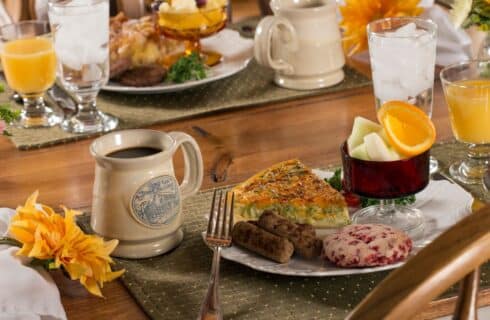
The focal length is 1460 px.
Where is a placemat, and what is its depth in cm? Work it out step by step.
Pixel: (186, 99)
Edges: (12, 135), (363, 75)
Size in the image = sqrt((363 - 12)**2 + (135 - 75)**2) = 356 px
Physical size ~ 41.9 cm
Depth = focal length * physical size / size in the image = 1460 * 41.9 / 356 = 171.8 cm
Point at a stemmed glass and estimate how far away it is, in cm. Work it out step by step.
Pixel: (403, 63)
Edges: (395, 19), (431, 171)
Size in the image = sqrt((431 - 395)**2 + (171 - 19)**2) = 156 px
Physical size ~ 16.1 cm
Depth = focal length * physical size / size in the image = 1460 * 16.1 / 156 = 150.7 cm
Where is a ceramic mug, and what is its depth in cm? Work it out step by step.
Pixel: (142, 189)
Edges: (131, 257), (152, 130)
Size in the image = sqrt((152 - 131)**2 + (257 - 130)**2) = 129 px
Physical size ~ 11.6 cm
Depth = focal length * physical size / size in the image = 1460 * 11.6 / 129 = 131.3 cm
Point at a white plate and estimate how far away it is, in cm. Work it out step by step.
Pixel: (435, 214)
Edges: (225, 258), (471, 202)
Size in the image = sqrt((471 - 225)**2 + (258 - 202)**2) = 252 px
Physical size ~ 23.4 cm
Depth = focal length * physical size / size in the image = 1460 * 23.4 / 252 = 135.6 cm
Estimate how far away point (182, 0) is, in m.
1.772
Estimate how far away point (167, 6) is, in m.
1.781
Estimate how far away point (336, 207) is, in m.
1.353
